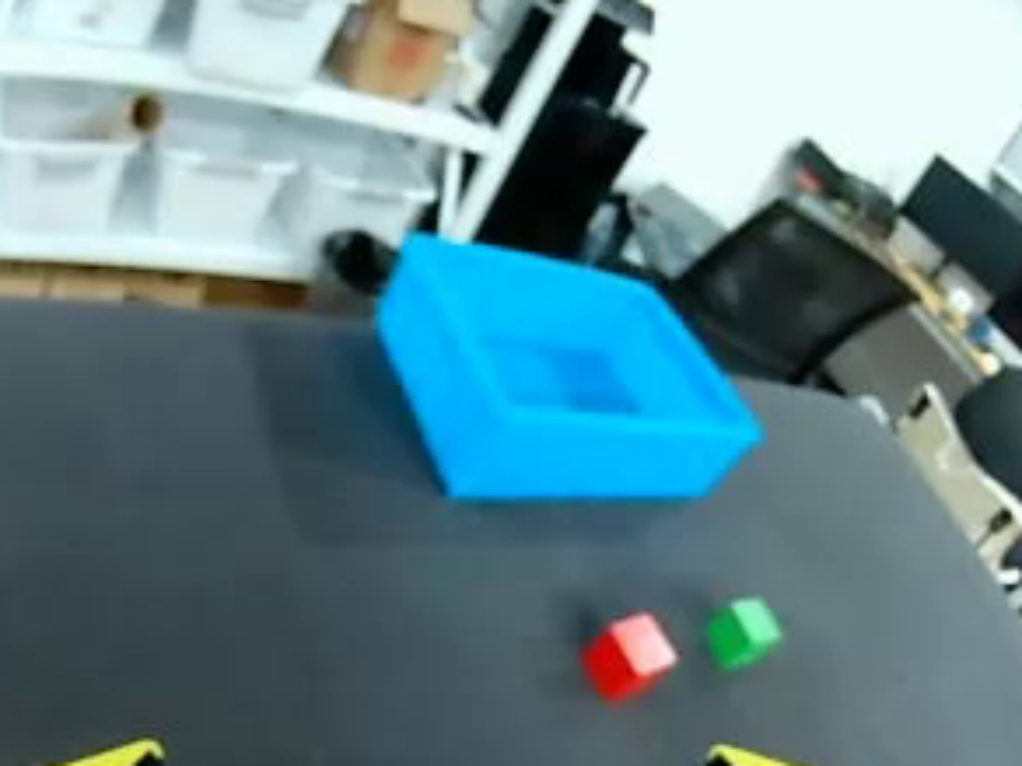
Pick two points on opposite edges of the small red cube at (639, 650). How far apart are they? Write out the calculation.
True span ≈ 4.5 cm
Edges: (589, 676), (668, 637)
Span in pixels = √((668 - 589)² + (676 - 637)²) = 88 px
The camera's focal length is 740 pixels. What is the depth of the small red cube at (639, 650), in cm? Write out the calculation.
Distance from the camera = focal length × true span / span in pixels = 740 × 4.5 / 88 = 37.8 cm
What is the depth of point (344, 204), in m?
1.52
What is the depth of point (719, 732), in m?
0.37
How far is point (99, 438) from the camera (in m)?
0.33
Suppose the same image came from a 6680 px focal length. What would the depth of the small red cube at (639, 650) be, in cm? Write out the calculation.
Distance from the camera = focal length × true span / span in pixels = 6680 × 4.5 / 88 = 341.6 cm
